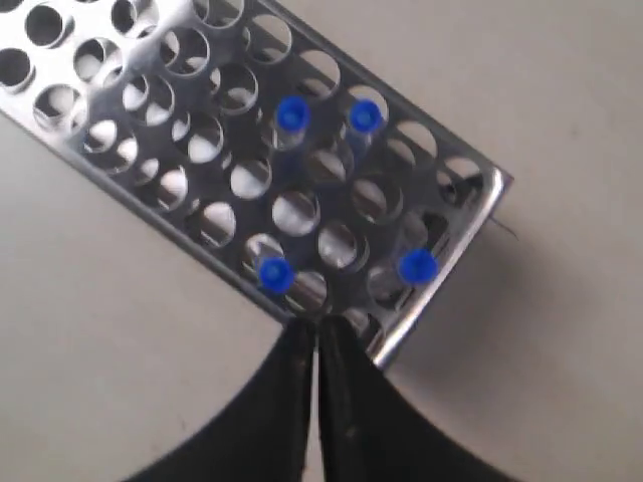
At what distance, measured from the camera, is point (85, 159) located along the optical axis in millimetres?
210

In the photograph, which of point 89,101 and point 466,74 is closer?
point 89,101

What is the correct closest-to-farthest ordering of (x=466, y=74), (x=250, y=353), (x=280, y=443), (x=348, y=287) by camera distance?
1. (x=280, y=443)
2. (x=348, y=287)
3. (x=250, y=353)
4. (x=466, y=74)

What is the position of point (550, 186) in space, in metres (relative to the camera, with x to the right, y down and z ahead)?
(0.141, -0.021, 0.306)

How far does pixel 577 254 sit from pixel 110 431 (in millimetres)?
292

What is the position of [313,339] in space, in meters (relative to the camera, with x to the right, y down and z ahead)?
(-0.001, 0.025, 0.104)

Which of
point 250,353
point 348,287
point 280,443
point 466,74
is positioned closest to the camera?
point 280,443

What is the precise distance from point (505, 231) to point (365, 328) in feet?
0.45

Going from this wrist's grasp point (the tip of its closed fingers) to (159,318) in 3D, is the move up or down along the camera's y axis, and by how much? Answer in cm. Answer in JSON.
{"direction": "down", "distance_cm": 2.5}

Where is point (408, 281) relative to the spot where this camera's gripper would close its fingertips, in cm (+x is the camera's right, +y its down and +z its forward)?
(3.2, -1.0, 5.8)

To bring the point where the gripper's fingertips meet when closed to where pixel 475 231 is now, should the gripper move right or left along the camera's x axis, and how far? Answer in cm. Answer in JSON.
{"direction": "right", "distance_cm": 6.7}

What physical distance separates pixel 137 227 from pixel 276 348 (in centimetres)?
21.6

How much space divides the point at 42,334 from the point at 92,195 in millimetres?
83

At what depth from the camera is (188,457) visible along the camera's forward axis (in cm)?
6.4

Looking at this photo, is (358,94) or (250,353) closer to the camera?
(358,94)

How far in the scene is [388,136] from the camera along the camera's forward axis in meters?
0.21

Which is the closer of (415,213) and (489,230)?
(415,213)

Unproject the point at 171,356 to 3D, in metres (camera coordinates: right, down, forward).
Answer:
(-0.086, 0.078, 0.286)

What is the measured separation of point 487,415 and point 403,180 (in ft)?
0.54

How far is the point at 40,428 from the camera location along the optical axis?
0.917ft

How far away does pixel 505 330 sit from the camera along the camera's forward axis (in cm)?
29.7

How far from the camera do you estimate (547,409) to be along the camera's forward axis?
29.4 centimetres

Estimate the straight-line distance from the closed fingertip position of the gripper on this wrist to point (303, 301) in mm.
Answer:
96

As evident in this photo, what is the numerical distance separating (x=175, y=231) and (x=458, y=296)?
0.573ft

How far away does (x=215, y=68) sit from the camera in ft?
0.71

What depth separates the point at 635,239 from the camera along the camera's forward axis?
0.30 metres

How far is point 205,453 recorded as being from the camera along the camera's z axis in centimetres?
6.4
